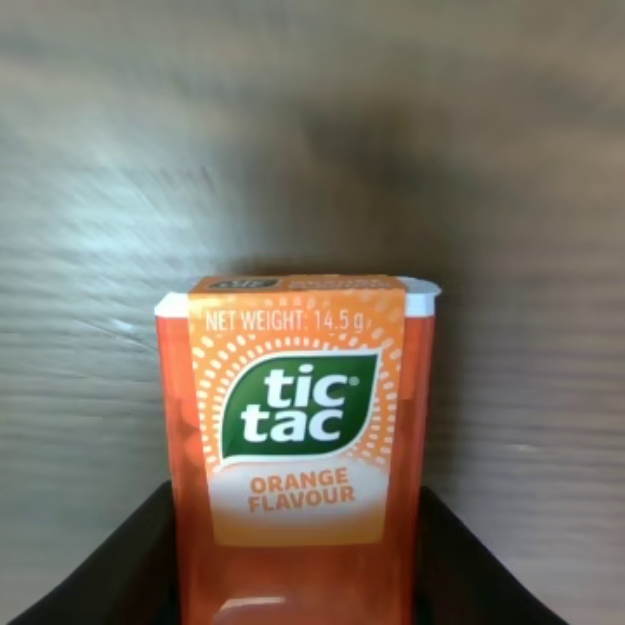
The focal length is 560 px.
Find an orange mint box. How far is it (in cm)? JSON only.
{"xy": [294, 349], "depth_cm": 7.2}
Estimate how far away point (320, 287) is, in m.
0.075
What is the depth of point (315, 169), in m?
0.111
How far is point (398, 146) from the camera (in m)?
0.110
